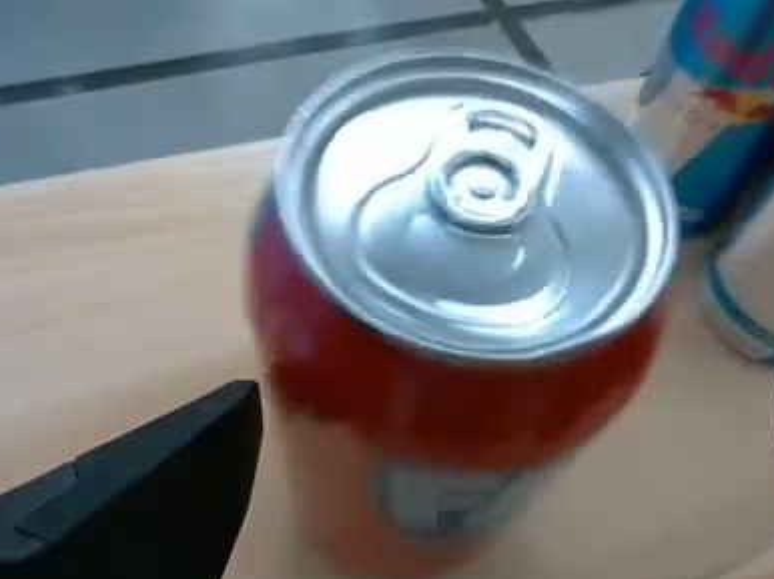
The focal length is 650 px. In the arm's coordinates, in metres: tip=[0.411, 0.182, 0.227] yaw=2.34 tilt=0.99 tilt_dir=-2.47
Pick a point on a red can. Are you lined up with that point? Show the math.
Red can: pixel (458, 315)
Going straight down, the gripper lands at: (511, 412)
Error right in the image: about -0.013 m
Error up in the image: about -0.001 m
Image right, in the arm's axes = (cos(yaw), sin(yaw)) = (cos(2.34), sin(2.34)) = (-0.696, 0.718)
Image up, in the arm's axes = (-sin(yaw), cos(yaw)) = (-0.718, -0.696)
Move = error right * image right + error up * image up = -0.013 * (-0.696, 0.718) + (-0.001) * (-0.718, -0.696) = (0.010, -0.009) m
Goal = tip + move = (0.411, 0.182) + (0.010, -0.009) = (0.421, 0.173) m
Length of the move = sqrt(0.010^2 + (-0.009)^2) = 0.013 m
Lined up (within 0.02 m)? 0.013 < 0.02, so yes
